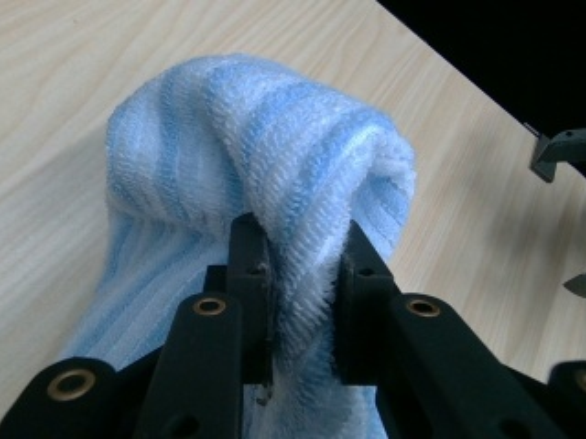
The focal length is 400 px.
How much distance separates the camera from the spot at pixel (43, 266)? -> 162 mm
Work out how far the spot at pixel (143, 202) is from the towel seen at (281, 156). -> 63 mm
Where along the depth axis is the towel seen at (281, 156), counting from the camera? -> 88 mm
Which of the spot at pixel (449, 333) and the spot at pixel (143, 202) is at the front, depth-wise? -> The spot at pixel (449, 333)
Which is more close to camera, the spot at pixel (4, 249) or the spot at pixel (182, 216)? -> The spot at pixel (182, 216)
